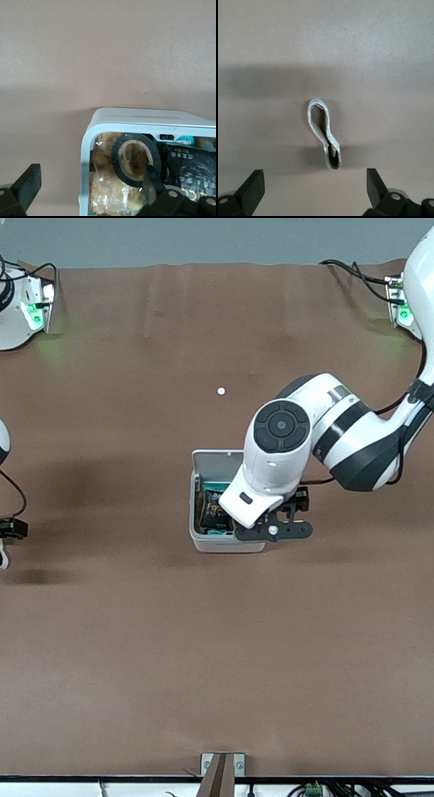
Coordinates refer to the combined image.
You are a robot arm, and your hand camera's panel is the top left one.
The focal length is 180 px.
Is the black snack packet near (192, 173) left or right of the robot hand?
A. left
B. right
B. right
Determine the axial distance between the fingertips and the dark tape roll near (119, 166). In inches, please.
0.4 in.
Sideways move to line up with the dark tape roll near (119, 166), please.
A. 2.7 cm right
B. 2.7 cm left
A. 2.7 cm right
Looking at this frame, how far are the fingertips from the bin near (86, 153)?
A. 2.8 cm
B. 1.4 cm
A. 2.8 cm
